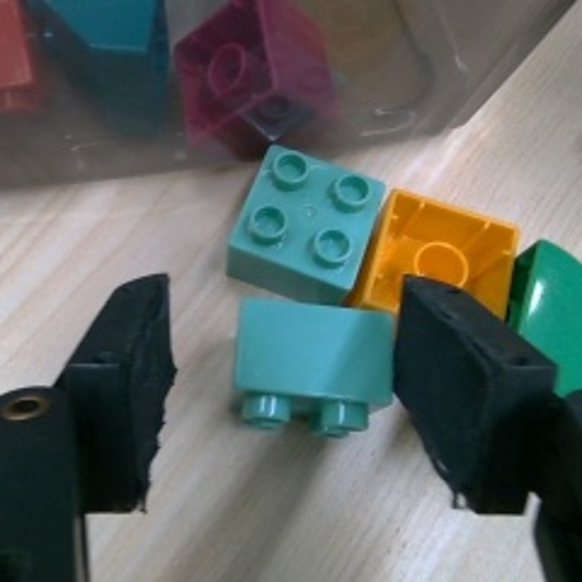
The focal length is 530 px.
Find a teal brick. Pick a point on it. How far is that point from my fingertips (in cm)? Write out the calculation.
Where the fingertips would meet: at (284, 326), depth ≈ 11.4 cm
Teal brick: at (314, 372), depth ≈ 9.7 cm
Forward = object depth - fingertip depth = 9.7 - 11.4 = -1.7 cm
Right of the fingertips ≈ 0.4 cm
Down from the fingertips ≈ 0.7 cm
Distance = √(forward² + right² + down²) = √((-1.7)² + 0.4² + 0.7²) = 1.9 cm
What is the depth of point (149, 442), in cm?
8.2
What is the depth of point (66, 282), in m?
0.142
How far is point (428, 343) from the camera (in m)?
0.086
